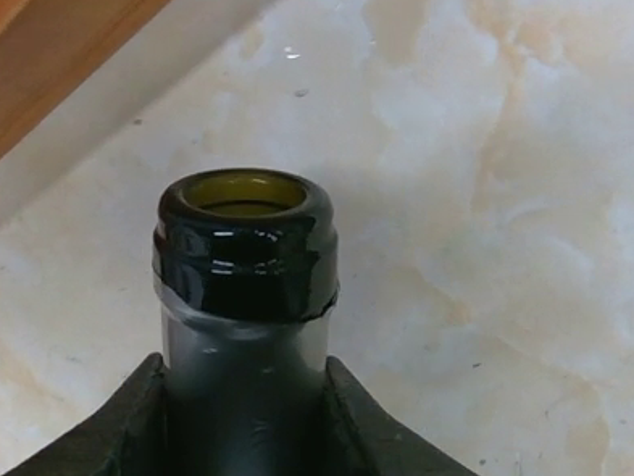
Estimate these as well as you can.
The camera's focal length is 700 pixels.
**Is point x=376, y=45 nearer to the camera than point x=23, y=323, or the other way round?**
point x=376, y=45

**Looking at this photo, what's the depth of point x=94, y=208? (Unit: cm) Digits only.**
16.8

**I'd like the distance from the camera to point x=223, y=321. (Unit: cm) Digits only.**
10.2

